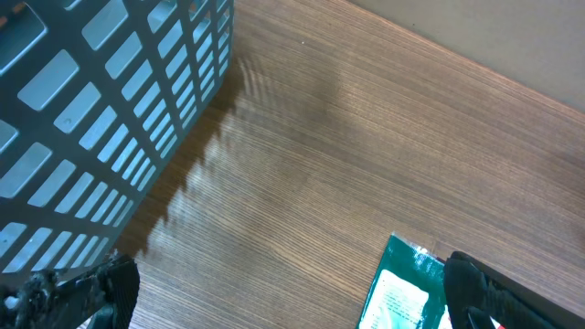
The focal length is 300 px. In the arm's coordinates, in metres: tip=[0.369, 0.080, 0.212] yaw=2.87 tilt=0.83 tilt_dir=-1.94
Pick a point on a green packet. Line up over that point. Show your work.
Green packet: at (405, 301)
Spot straight below the gripper: (267, 277)
Gap right in the image ~ 0.141 m
Gap up in the image ~ -0.022 m
Image right, in the arm's axes = (cos(yaw), sin(yaw)) = (cos(2.87), sin(2.87)) = (-0.963, 0.268)
Image up, in the arm's axes = (-sin(yaw), cos(yaw)) = (-0.268, -0.963)
Move = gap right * image right + gap up * image up = 0.141 * (-0.963, 0.268) + (-0.022) * (-0.268, -0.963) = (-0.130, 0.059) m
Target = tip + move = (0.369, 0.080) + (-0.130, 0.059) = (0.239, 0.139) m
Length of the move = sqrt((-0.130)**2 + 0.059**2) = 0.143 m
Lined up before moving (within 0.02 m)? 0.143 >= 0.02, so no
